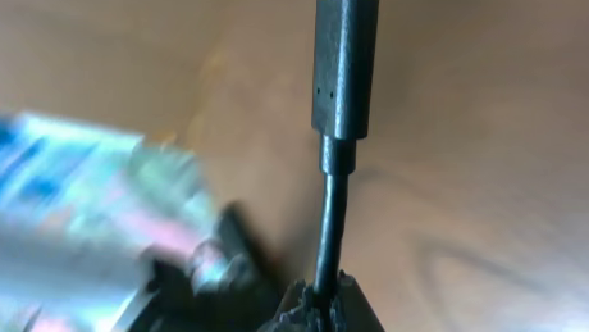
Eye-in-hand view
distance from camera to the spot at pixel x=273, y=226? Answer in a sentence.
The spot at pixel x=273, y=226 sits about 543 mm away.
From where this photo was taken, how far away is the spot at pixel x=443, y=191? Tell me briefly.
Looks like 313 mm.
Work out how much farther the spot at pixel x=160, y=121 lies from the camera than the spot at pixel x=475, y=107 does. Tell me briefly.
Something like 611 mm.
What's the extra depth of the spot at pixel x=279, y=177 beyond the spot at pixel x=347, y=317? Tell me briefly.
Something like 474 mm.
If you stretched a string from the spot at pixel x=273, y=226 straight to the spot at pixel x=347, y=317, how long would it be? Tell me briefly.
Around 472 mm, point to point.
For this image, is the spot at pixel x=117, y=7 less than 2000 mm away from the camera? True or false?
True
